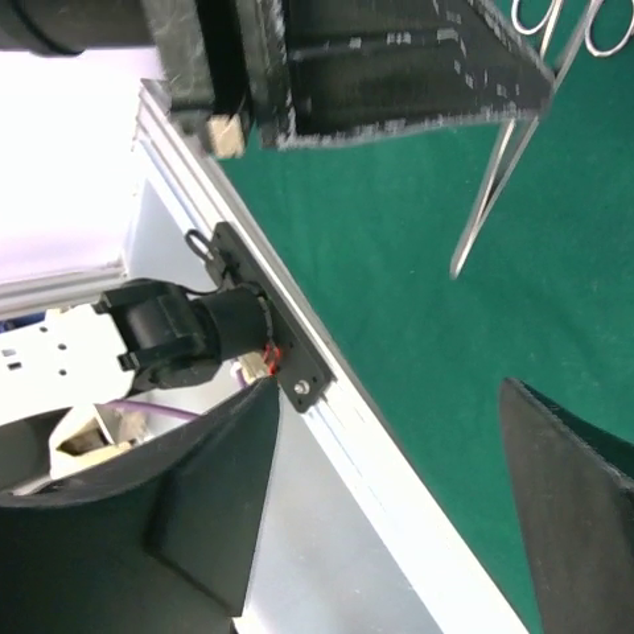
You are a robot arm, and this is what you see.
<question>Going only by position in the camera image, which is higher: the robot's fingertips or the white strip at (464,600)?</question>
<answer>the robot's fingertips</answer>
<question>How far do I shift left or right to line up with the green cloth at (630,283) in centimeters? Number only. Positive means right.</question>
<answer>+12.0</answer>
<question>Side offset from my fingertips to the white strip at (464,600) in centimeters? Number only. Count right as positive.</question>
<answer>+5.8</answer>
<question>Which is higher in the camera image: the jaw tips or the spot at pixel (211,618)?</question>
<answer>the jaw tips</answer>
